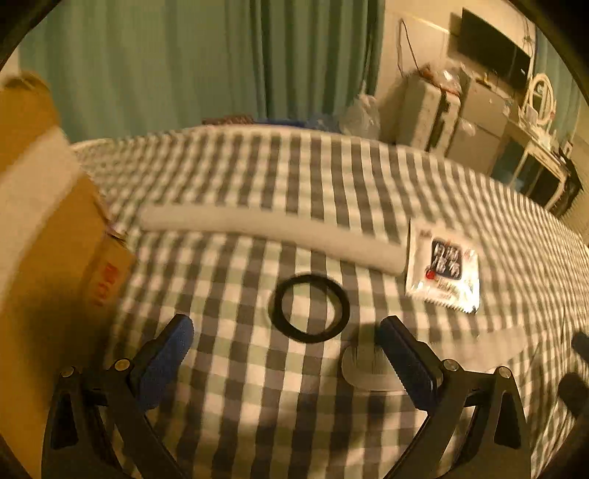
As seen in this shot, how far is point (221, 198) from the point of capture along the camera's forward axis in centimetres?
15.2

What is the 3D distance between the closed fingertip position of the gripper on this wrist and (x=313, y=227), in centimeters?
5.1

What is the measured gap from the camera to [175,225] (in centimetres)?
13.6

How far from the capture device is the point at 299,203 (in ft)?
0.49

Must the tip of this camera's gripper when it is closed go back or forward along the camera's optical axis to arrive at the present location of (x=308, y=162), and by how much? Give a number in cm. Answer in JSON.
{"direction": "forward", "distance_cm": 4.3}

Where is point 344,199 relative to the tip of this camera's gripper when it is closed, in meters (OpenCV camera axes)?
(0.041, -0.070, 0.023)

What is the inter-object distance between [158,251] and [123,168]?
0.444 ft

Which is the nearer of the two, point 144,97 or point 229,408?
point 229,408

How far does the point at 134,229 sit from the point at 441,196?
0.816 feet

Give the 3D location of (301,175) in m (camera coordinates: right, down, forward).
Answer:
(0.011, -0.056, 0.166)

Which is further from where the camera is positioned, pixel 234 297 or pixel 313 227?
pixel 313 227

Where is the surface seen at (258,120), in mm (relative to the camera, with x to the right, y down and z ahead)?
(-222, -1002, 1542)

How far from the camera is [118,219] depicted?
0.475ft

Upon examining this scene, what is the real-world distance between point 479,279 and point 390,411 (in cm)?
10.8

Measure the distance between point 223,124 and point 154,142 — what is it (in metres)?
1.13

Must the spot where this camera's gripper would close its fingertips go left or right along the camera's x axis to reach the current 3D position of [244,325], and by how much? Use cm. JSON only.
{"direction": "left", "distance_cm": 2.0}

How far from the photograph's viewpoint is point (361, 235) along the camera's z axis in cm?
12.9

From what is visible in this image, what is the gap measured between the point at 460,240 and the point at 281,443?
0.17m

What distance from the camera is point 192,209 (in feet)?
0.46

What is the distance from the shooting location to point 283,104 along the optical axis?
149.4 centimetres

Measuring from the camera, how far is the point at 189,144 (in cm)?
18.8

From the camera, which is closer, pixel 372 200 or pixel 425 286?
pixel 425 286

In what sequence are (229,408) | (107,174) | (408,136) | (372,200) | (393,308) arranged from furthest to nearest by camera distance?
(408,136) > (107,174) > (372,200) > (393,308) > (229,408)

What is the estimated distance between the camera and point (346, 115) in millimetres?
1073

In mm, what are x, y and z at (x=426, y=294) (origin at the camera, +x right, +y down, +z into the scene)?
(81, 26, 112)

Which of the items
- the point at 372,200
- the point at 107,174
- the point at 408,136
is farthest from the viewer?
the point at 408,136

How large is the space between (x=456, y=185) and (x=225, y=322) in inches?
8.79
